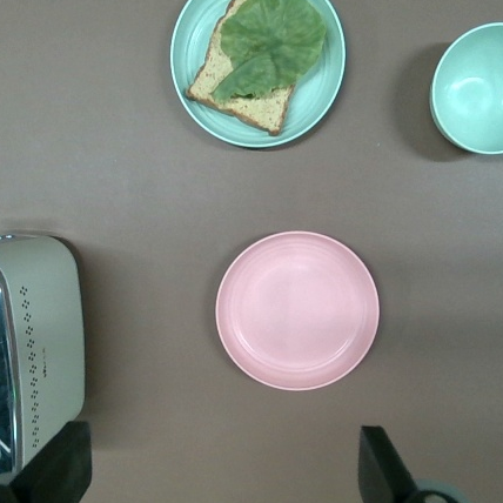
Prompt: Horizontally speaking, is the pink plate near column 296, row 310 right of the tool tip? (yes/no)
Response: yes

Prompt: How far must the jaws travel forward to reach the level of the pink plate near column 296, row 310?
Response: 413mm more.

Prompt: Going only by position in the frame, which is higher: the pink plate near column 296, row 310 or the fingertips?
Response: In the frame, the pink plate near column 296, row 310 appears higher than the fingertips.

